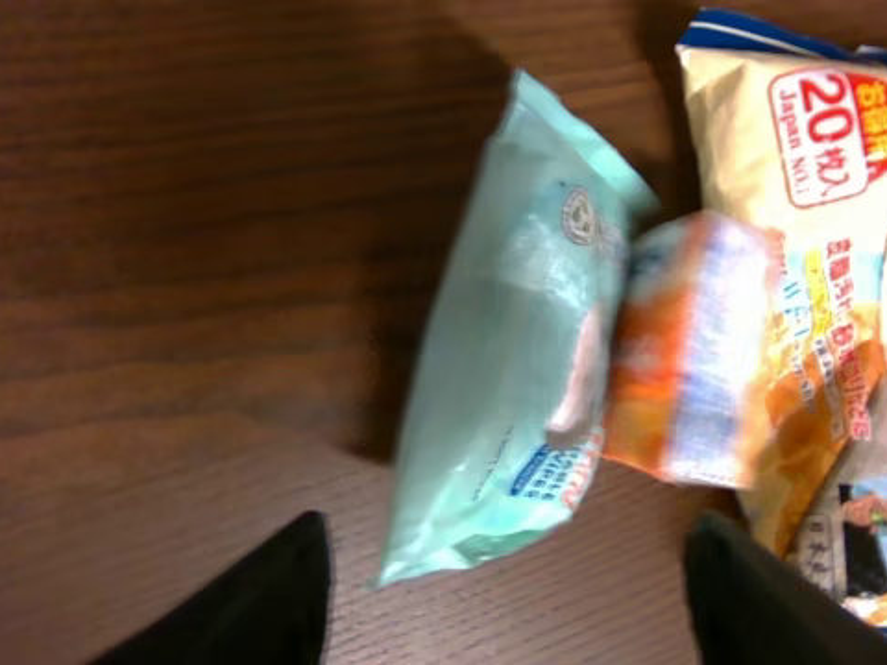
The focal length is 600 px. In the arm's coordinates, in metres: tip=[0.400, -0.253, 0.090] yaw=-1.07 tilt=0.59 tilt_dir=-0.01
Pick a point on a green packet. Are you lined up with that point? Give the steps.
Green packet: at (501, 433)
Going straight down, the gripper lands at: (431, 483)
Gap right in the picture ≈ 0.018 m
Gap up in the picture ≈ 0.012 m
Picture right, in the arm's axes = (cos(yaw), sin(yaw)) = (cos(-1.07), sin(-1.07)) = (0.480, -0.877)
Picture up, in the arm's axes = (-sin(yaw), cos(yaw)) = (0.877, 0.480)
Move = gap right * picture right + gap up * picture up = 0.018 * (0.480, -0.877) + 0.012 * (0.877, 0.480) = (0.019, -0.010) m
Target = tip + move = (0.400, -0.253) + (0.019, -0.010) = (0.419, -0.263) m
Distance to move = sqrt(0.019^2 + (-0.010)^2) = 0.021 m
Lined up (within 0.02 m)? 0.021 >= 0.02, so no
